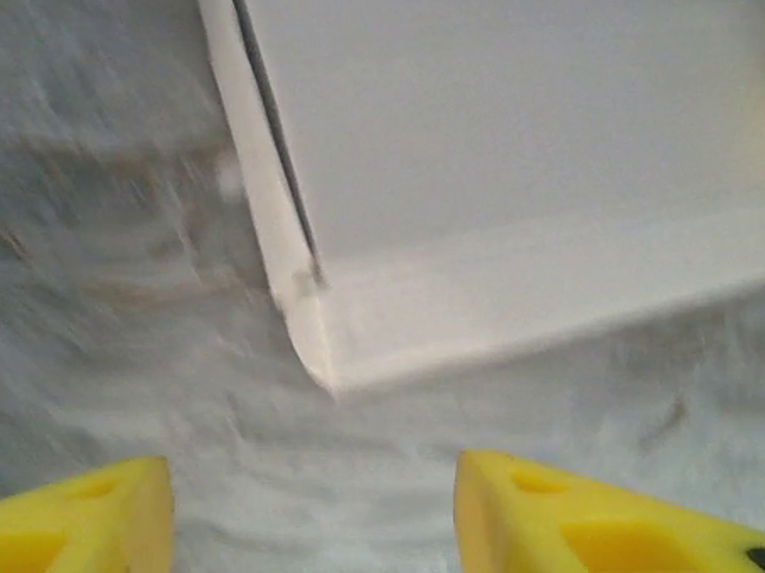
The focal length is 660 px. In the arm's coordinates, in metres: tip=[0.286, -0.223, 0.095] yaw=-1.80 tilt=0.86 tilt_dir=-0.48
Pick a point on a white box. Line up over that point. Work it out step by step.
White box: at (502, 71)
Going straight down, the gripper lands at: (224, 494)
Gap right in the image: about 0.071 m
Gap up in the image: about 0.114 m
Image right, in the arm's axes = (cos(yaw), sin(yaw)) = (cos(-1.80), sin(-1.80)) = (-0.227, -0.974)
Image up, in the arm's axes = (-sin(yaw), cos(yaw)) = (0.974, -0.227)
Move = gap right * image right + gap up * image up = 0.071 * (-0.227, -0.974) + 0.114 * (0.974, -0.227) = (0.095, -0.095) m
Goal = tip + move = (0.286, -0.223) + (0.095, -0.095) = (0.381, -0.318) m
Length of the move = sqrt(0.095^2 + (-0.095)^2) = 0.134 m
Lined up already (within 0.02 m)? 0.134 >= 0.02, so no
